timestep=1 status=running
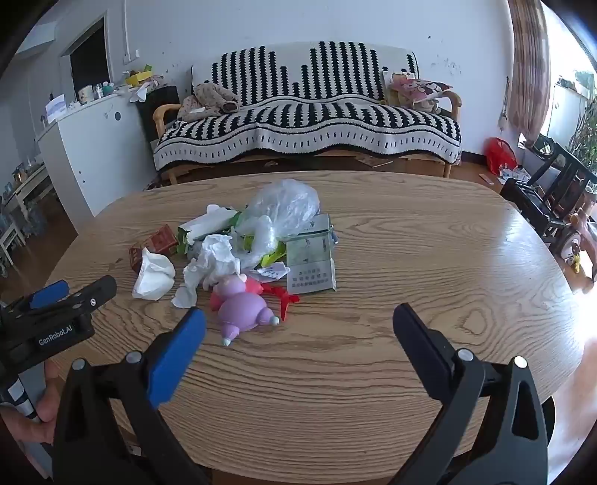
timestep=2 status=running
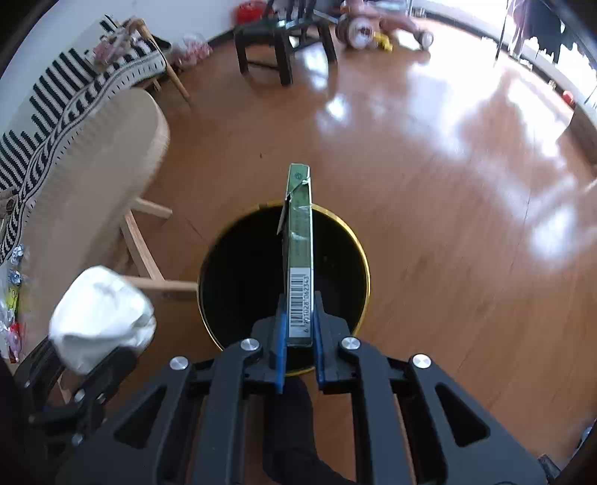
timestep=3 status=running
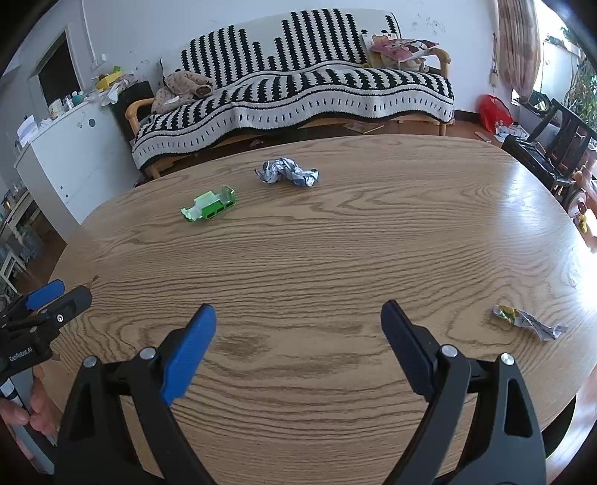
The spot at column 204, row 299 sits 23 cm from the camera.
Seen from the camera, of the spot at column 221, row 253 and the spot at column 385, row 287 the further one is the spot at column 221, row 253.
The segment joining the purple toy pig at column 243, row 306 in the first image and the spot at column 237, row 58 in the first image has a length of 168 cm.
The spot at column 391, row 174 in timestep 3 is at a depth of 31 cm.
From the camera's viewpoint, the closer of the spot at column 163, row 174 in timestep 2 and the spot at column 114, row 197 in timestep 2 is the spot at column 114, row 197 in timestep 2.
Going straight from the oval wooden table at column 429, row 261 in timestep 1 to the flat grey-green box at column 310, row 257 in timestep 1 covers 18 cm.
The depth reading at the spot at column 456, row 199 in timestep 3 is 26 cm.
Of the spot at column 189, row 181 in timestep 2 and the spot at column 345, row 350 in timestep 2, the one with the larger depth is the spot at column 189, row 181 in timestep 2.
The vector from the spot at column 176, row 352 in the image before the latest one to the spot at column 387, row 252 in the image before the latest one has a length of 65 cm.
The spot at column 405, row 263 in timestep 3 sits 22 cm from the camera.
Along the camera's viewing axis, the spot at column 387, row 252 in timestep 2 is 55 cm out.
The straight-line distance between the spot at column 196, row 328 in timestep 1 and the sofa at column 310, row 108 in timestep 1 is 114 cm.
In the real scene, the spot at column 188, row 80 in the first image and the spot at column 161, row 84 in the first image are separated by 23 cm, point to point.
